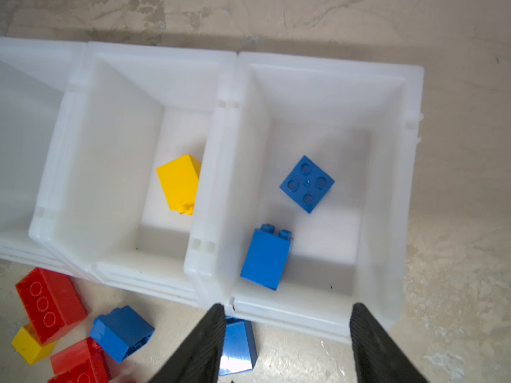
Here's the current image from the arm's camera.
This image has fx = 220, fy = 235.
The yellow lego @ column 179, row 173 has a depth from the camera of 195 mm.
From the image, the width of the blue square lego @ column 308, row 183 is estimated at 31 mm.
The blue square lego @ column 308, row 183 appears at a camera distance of 172 mm.
